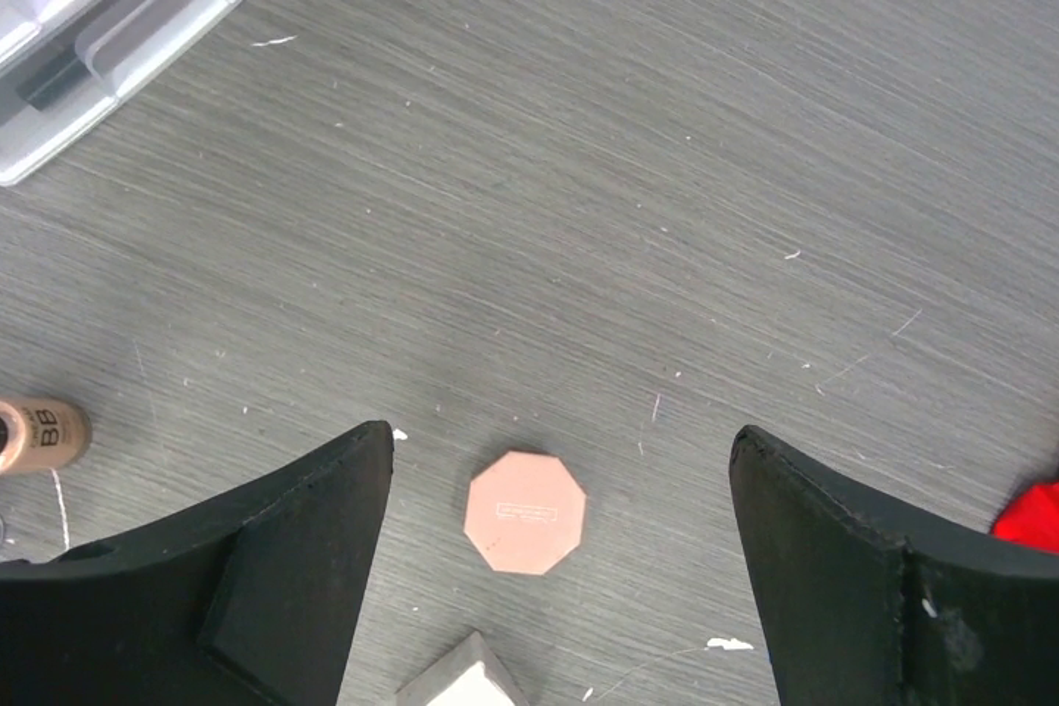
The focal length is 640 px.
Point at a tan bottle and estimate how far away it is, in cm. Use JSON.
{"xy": [19, 434], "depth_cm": 28.2}
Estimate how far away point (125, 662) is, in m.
0.06
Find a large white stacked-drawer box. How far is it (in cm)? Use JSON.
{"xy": [55, 58], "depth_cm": 30.2}
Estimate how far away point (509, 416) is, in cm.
37.3
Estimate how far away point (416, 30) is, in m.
0.39
